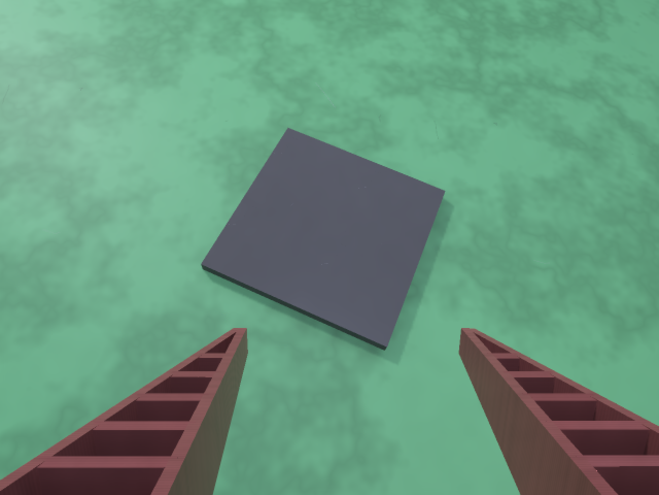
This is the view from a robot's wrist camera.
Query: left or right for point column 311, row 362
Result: Going by the photo, left.
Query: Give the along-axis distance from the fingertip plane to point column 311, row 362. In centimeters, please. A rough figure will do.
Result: 5 centimeters ahead.
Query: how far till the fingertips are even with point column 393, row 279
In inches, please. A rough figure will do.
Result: About 3 inches, forward only.
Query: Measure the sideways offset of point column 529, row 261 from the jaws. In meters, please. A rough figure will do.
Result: My estimate is 0.10 meters right.
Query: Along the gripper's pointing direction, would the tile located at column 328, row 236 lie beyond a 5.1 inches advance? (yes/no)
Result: No
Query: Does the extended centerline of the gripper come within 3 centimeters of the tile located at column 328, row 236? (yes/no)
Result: Yes
